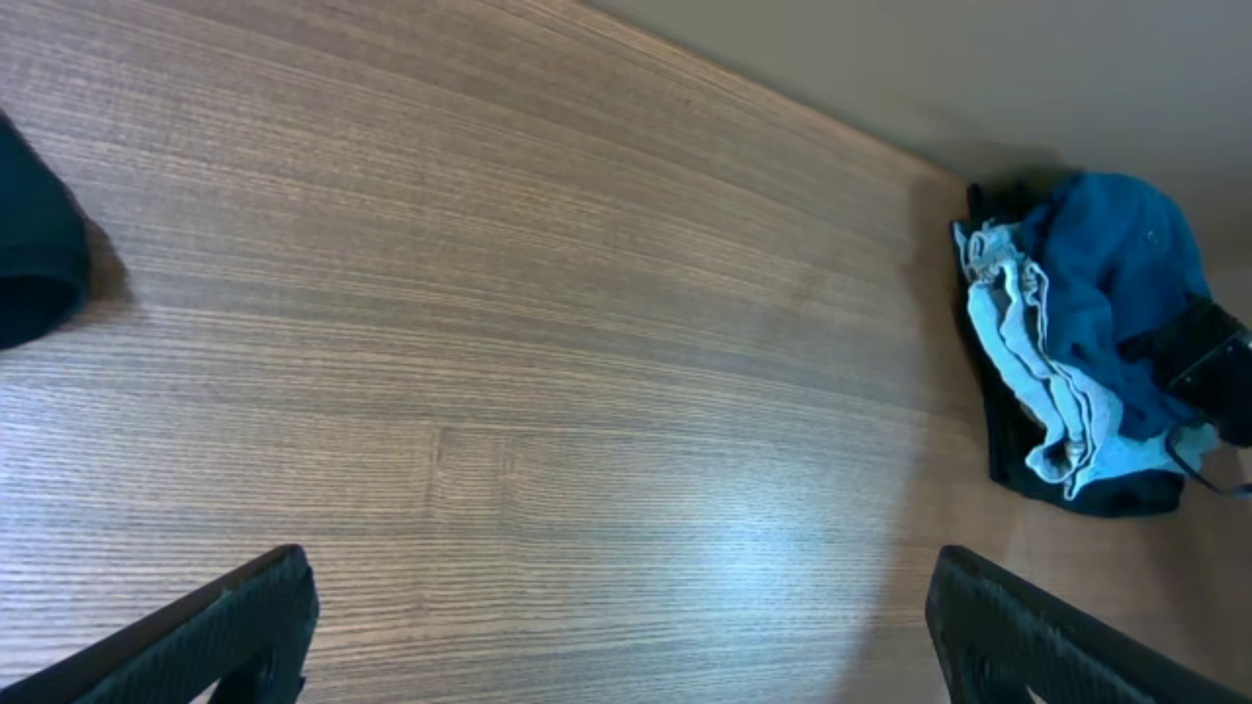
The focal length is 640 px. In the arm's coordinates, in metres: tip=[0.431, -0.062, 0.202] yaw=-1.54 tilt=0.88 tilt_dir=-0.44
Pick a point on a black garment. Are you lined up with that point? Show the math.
Black garment: pixel (45, 261)
Spot straight below the gripper: (387, 556)
Gap right in the image: about -0.129 m
Gap up in the image: about 0.097 m
Image right, in the arm's axes = (cos(yaw), sin(yaw)) = (cos(-1.54), sin(-1.54)) = (0.031, -1.000)
Image up, in the arm's axes = (-sin(yaw), cos(yaw)) = (1.000, 0.031)
Move = gap right * image right + gap up * image up = -0.129 * (0.031, -1.000) + 0.097 * (1.000, 0.031) = (0.093, 0.132) m
New position = tip + move = (0.431, -0.062) + (0.093, 0.132) = (0.524, 0.070) m
Length of the move = sqrt(0.093^2 + 0.132^2) = 0.161 m
Lined up (within 0.02 m)? 0.161 >= 0.02, so no
